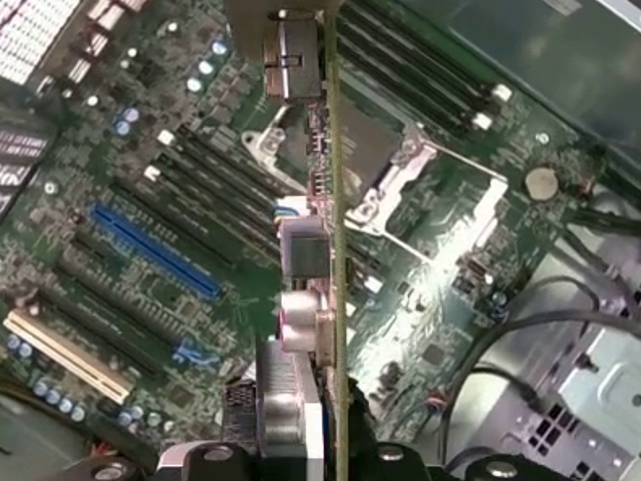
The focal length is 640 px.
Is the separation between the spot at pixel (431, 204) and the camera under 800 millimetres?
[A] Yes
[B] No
[A] Yes
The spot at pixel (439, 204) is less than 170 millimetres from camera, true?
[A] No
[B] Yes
[A] No
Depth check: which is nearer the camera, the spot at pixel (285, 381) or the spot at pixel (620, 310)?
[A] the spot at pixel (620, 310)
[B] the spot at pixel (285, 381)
[B] the spot at pixel (285, 381)
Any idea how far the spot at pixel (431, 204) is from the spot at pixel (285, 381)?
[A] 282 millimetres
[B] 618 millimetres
[A] 282 millimetres
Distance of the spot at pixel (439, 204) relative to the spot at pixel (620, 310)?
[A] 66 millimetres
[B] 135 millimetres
[B] 135 millimetres
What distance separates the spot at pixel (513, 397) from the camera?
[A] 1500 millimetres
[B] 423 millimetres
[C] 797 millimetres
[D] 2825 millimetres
[B] 423 millimetres
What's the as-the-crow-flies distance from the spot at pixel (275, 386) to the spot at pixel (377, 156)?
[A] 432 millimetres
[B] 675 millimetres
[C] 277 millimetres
[C] 277 millimetres
